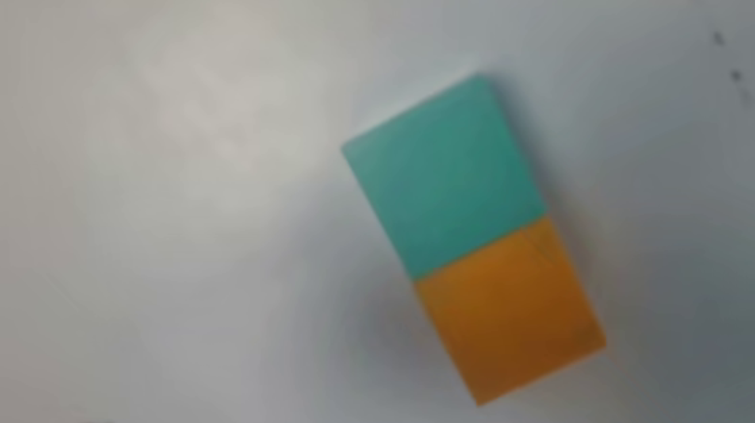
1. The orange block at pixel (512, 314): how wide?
My estimate is 1.5 in.
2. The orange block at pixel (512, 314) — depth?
8.6 in, roughly.
